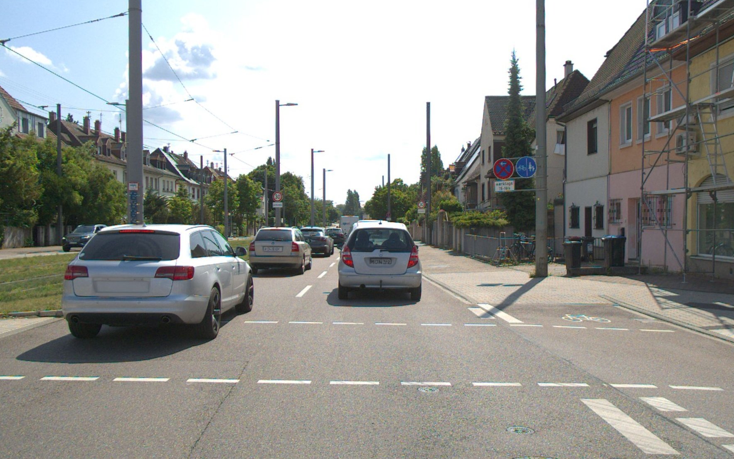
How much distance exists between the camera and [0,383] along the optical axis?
21.7 feet

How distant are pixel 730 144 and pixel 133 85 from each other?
15103 mm

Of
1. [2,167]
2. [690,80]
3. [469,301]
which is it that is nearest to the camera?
[469,301]

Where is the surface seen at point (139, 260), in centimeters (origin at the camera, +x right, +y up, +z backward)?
(-262, -34, -780)

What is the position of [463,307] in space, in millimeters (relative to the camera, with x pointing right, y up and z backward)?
(1849, -1422, -12777)

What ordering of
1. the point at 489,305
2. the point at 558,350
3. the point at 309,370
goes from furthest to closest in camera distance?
the point at 489,305
the point at 558,350
the point at 309,370

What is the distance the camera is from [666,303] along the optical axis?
13337mm

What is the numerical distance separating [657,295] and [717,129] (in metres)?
4.85

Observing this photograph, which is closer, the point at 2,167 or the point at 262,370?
the point at 262,370

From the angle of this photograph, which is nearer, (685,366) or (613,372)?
(613,372)

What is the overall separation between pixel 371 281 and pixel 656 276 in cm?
903

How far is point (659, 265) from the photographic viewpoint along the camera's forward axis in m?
21.4

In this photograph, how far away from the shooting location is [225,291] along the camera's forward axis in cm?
968

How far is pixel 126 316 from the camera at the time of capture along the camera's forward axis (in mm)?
7611

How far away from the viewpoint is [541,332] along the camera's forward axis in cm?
983

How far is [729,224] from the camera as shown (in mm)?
19480

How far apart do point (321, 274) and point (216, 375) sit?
1461 centimetres

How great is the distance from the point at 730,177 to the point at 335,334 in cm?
1264

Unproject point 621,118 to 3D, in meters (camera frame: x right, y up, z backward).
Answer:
(9.46, 3.93, -24.70)

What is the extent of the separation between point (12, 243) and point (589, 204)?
130ft

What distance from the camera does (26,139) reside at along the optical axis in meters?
55.8

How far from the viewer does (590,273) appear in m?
19.4

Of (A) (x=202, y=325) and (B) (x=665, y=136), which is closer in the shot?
(A) (x=202, y=325)
